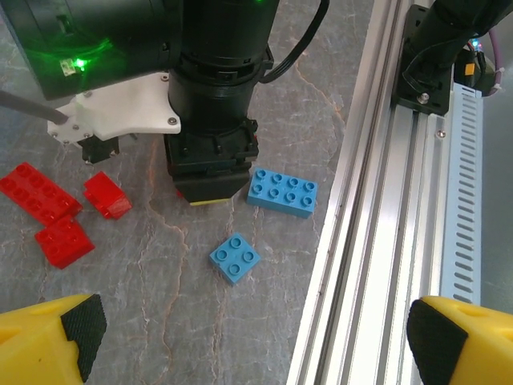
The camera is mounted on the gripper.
- Forward distance along the gripper's axis, fingertips to the light-blue brick at column 287, row 194, in meters?
- roughly 0.198 m
- How far left or right should I steer the arm to line up with the red two-by-four brick at column 62, row 241, in meters?
- left: 0.160 m
- Relative to the gripper, how far over to the left or right is the red lego at column 33, row 192, in meters?
- left: 0.195 m
- how far left or right do the fingers have to go to be in line with the light-blue brick at column 287, row 194
[meters]
- right: 0.028 m
- Compute the depth of the red two-by-four brick at column 62, row 241 in camera coordinates. [meters]
- roughly 0.257 m
- How far in the gripper's pointing direction does the red lego at column 33, row 192 lie beyond the fingertips, in meters?
- roughly 0.173 m
